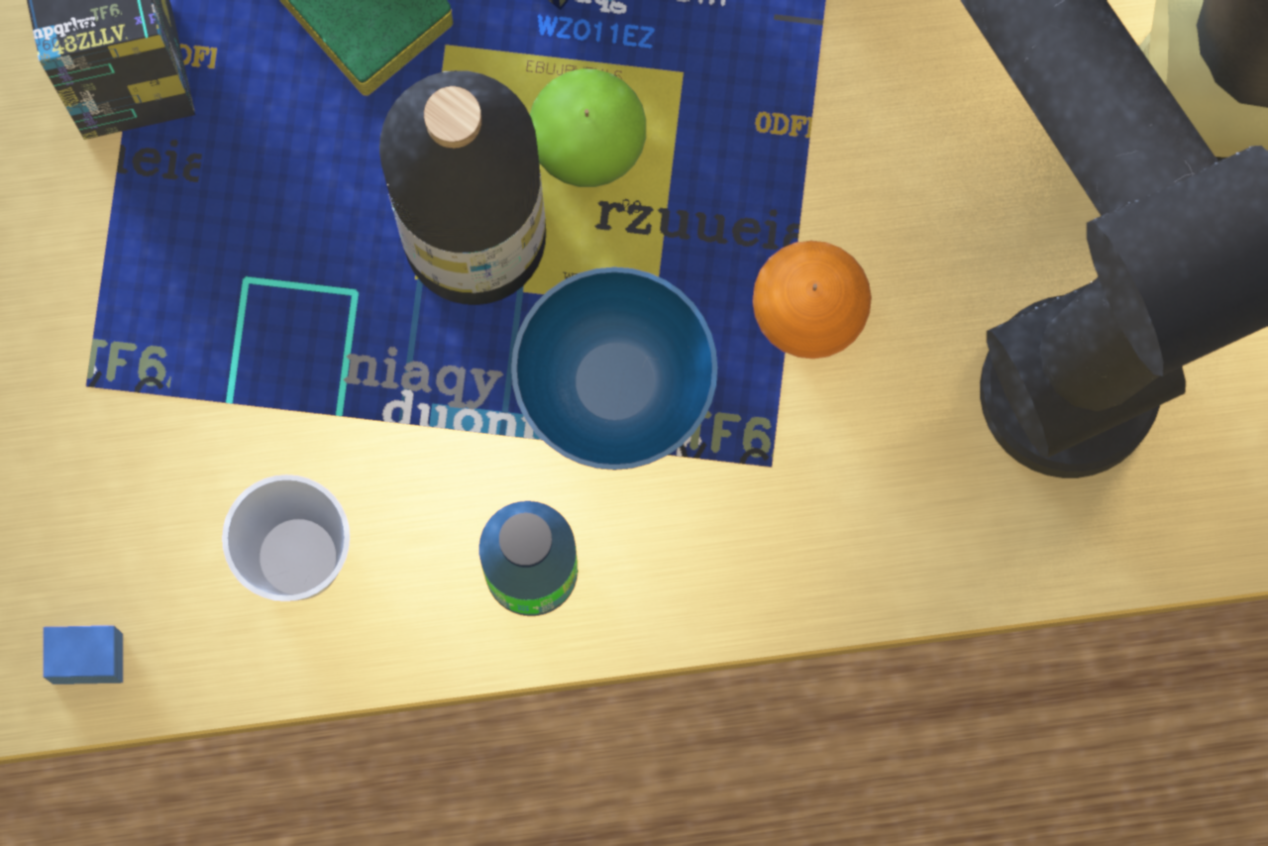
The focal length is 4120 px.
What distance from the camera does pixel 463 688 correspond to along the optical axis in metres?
2.477

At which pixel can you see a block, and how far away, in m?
(83, 655), 2.437 m

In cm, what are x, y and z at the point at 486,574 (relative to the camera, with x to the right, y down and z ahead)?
(-8.5, 8.8, 239.0)

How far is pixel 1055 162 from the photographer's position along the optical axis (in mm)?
2530

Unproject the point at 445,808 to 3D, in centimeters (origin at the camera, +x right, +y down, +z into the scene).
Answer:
(-14.4, 29.5, 315.1)

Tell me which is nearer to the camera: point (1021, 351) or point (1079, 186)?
point (1021, 351)

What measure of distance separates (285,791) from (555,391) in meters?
0.755

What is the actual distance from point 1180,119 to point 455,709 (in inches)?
50.04

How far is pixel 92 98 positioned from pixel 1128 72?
27.43 inches

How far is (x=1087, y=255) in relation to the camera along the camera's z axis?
252.0cm

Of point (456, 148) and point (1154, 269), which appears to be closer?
point (1154, 269)

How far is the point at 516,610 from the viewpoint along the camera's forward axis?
8.084 ft

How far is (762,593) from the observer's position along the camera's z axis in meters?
2.486

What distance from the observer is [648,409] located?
2499 millimetres

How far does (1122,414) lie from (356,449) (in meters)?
0.466

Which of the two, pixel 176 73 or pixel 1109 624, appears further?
pixel 1109 624

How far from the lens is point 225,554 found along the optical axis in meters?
2.400

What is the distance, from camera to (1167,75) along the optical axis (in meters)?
2.381
